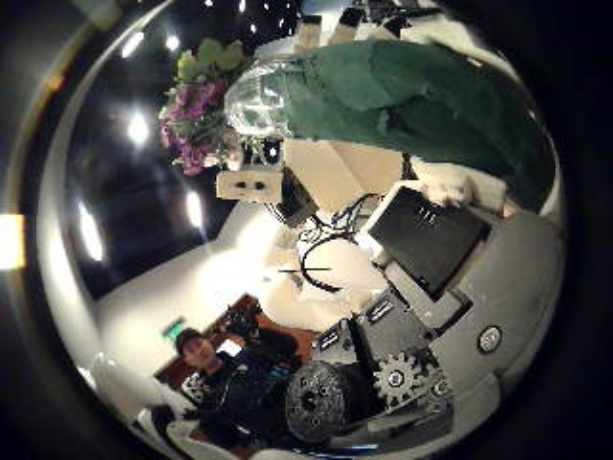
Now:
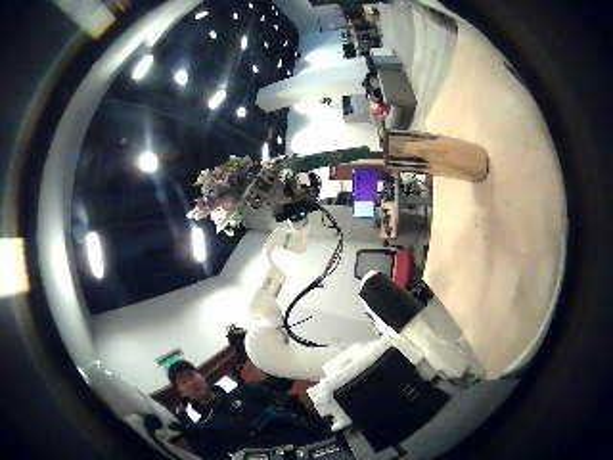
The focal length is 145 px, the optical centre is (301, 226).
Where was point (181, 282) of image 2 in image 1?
[179, 250]
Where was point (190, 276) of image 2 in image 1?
[188, 243]
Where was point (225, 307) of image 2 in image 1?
[225, 271]
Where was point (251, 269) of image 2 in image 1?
[249, 232]
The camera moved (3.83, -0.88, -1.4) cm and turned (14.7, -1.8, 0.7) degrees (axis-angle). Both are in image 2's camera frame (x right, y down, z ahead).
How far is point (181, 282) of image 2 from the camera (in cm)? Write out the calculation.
Match in image 1: (179, 250)
Lens distortion: too large to triangulate
Depth ≈ 241.0 cm
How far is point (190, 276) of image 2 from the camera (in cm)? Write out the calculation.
Match in image 1: (188, 243)
Lens distortion: too large to triangulate
Depth ≈ 261.6 cm
